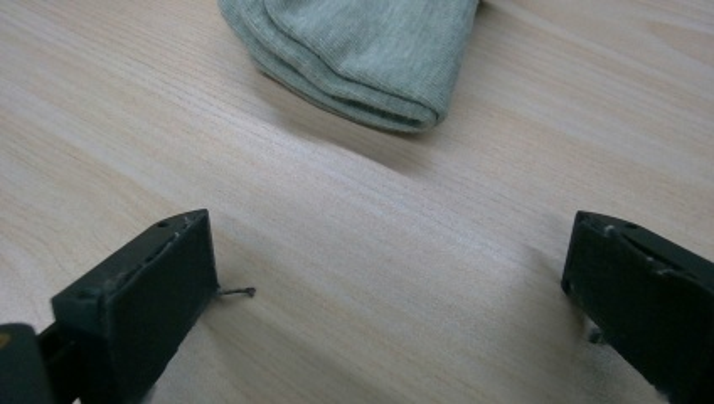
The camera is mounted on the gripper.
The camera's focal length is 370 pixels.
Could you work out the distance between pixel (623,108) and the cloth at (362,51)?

around 9.1 cm

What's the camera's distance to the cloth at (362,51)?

around 10.7 cm

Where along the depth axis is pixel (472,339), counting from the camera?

around 9.3 cm

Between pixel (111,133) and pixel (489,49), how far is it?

around 13.4 cm

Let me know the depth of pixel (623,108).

around 12.3 cm

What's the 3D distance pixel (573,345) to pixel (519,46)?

around 10.4 cm

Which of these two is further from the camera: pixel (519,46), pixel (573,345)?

pixel (519,46)

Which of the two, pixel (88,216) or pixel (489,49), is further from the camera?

pixel (489,49)

